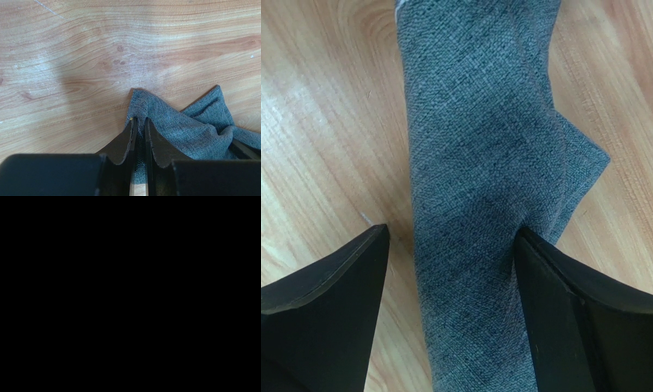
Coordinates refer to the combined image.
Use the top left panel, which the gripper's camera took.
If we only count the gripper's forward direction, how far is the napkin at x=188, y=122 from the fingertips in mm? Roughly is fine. 13 millimetres
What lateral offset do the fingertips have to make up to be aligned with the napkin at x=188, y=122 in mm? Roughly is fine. 46 millimetres right
